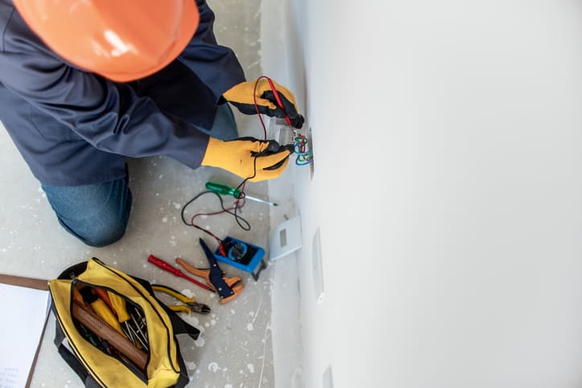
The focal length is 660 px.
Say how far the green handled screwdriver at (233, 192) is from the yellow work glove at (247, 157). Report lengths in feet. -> 1 ft
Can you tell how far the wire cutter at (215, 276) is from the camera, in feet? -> 5 ft
